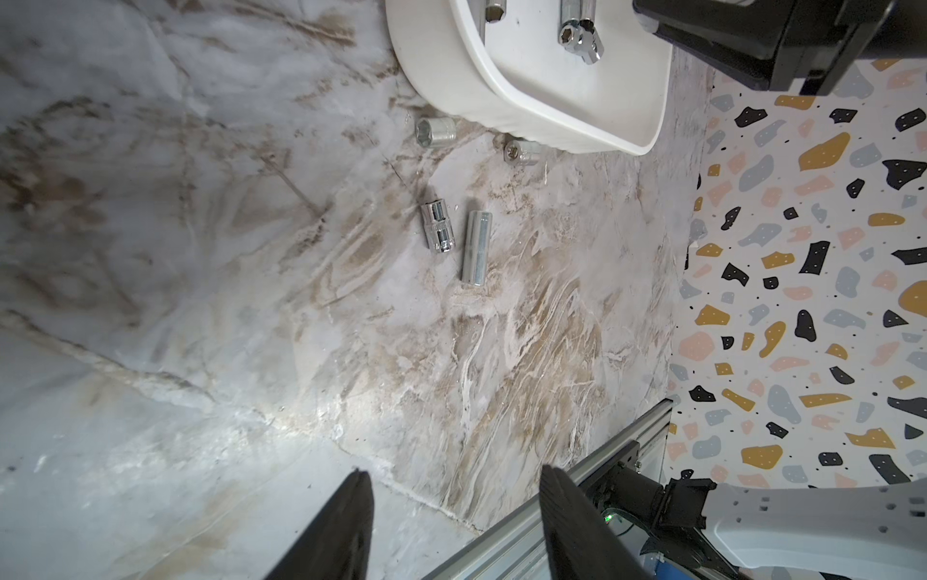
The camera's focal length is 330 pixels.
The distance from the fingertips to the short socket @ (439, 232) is 136 mm.
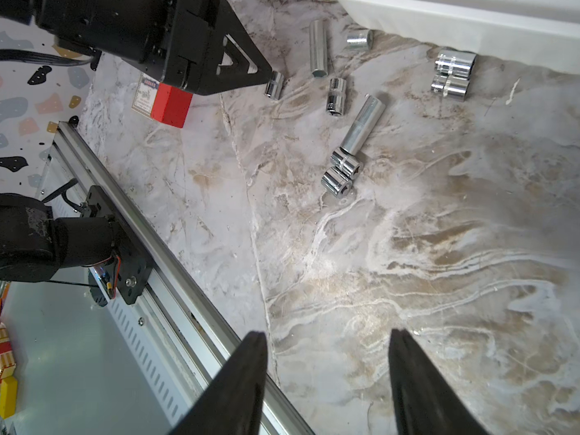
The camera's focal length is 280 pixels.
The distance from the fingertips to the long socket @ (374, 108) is 181 mm.
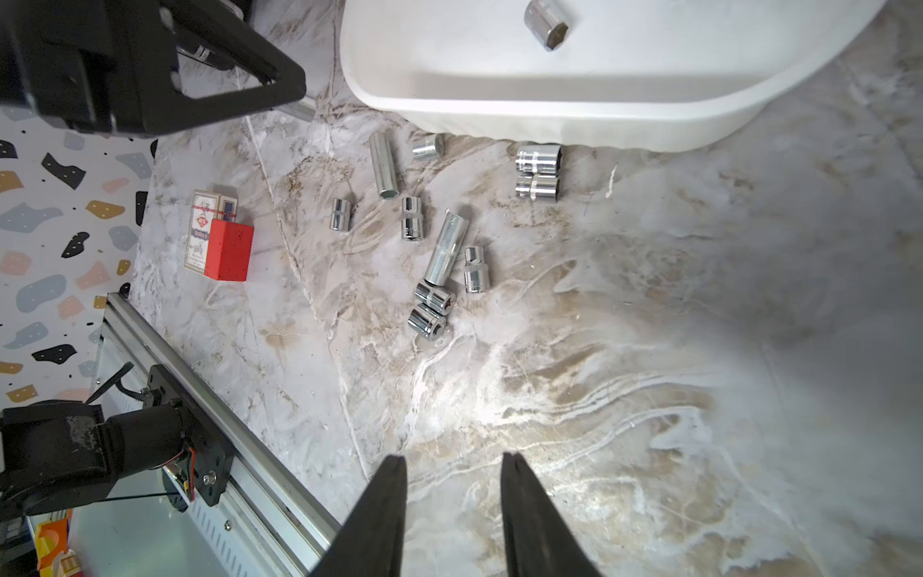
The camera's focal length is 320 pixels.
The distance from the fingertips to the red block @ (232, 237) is 357 mm.
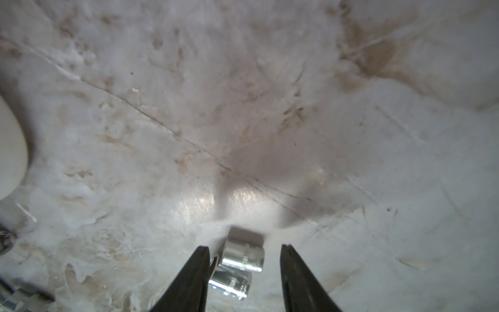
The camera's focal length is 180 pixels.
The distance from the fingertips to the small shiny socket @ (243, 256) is 9 mm.
